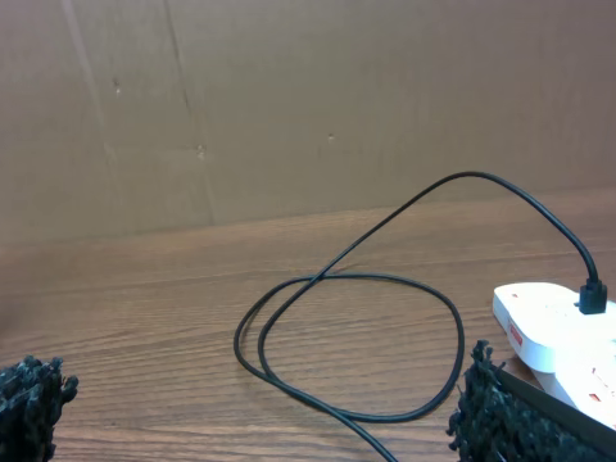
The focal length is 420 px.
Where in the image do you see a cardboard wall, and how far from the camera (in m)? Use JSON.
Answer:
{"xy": [268, 104], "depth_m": 0.576}

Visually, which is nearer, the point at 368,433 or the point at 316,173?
the point at 368,433

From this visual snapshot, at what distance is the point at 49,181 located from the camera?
2.054ft

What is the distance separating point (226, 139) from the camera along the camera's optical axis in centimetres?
59.6

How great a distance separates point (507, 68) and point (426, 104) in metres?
0.104

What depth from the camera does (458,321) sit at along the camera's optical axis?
0.382m

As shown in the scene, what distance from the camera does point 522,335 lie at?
0.988ft

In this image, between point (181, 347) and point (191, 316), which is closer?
point (181, 347)

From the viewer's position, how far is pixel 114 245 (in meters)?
0.622

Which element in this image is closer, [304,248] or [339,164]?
[304,248]

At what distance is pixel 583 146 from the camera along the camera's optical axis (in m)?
0.594

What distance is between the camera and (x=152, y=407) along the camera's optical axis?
1.075 ft

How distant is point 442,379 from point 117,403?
263 mm

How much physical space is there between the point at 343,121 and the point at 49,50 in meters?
0.424

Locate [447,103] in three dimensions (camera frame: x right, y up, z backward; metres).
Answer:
(0.183, 0.170, -0.573)

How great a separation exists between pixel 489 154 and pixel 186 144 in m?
0.428

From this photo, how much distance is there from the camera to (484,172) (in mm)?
610

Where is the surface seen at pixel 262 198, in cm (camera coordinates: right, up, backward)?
(-7.1, 5.0, -63.3)
